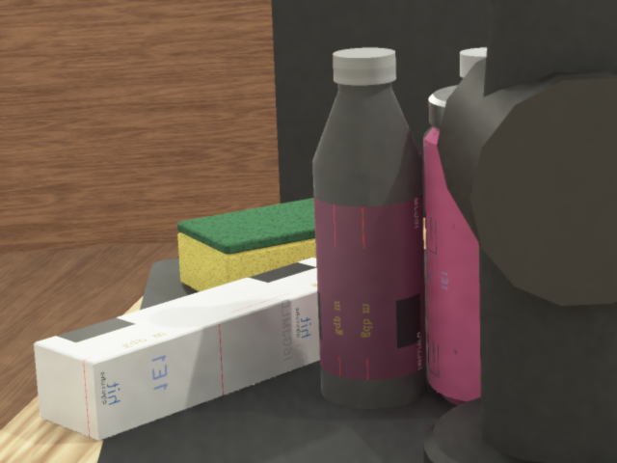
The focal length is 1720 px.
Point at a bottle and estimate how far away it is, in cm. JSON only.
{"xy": [369, 240], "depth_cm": 81.9}
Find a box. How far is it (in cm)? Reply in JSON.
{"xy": [179, 352], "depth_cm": 84.0}
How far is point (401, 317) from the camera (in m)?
0.833
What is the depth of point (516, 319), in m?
0.671
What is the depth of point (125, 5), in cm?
422.2
